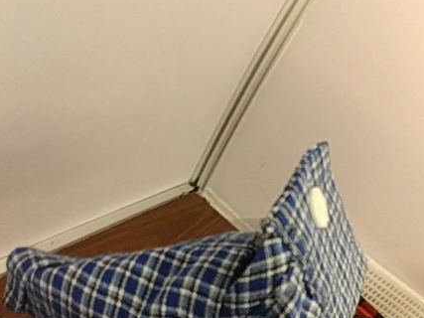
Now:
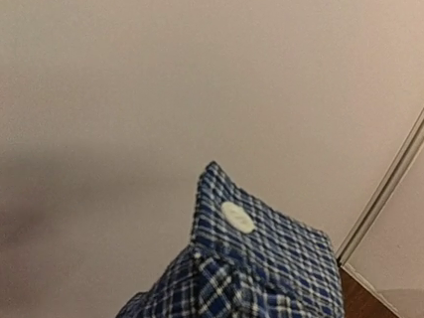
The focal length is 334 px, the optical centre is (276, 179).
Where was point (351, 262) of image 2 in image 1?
[211, 186]
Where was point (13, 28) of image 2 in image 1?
out of view
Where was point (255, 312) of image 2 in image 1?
on the gripper
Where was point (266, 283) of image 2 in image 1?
on the gripper
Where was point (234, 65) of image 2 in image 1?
out of view
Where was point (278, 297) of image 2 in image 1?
on the gripper
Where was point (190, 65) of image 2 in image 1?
out of view
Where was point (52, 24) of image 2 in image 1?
out of view
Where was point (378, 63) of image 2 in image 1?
out of view
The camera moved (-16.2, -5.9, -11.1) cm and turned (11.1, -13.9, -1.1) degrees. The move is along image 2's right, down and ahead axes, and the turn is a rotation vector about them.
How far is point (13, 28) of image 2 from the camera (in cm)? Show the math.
Same point in image 1: out of view, so can't triangulate
Estimated depth ≈ 13.3 cm
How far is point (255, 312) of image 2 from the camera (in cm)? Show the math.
Same point in image 1: it moves with the camera, so can't triangulate
Estimated depth ≈ 7.4 cm
